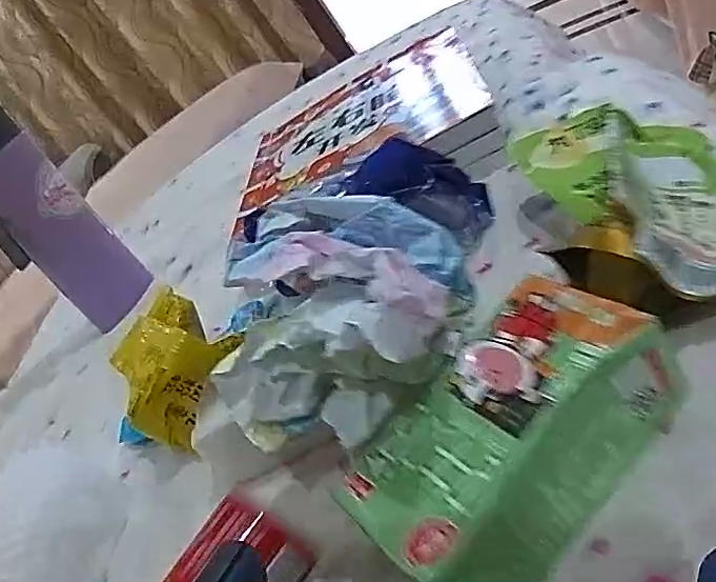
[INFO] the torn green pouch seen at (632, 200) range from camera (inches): 6.7
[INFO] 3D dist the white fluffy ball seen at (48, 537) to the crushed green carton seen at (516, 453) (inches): 8.3
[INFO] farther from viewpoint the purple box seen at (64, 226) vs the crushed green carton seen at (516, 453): purple box
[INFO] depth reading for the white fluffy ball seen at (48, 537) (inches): 9.6
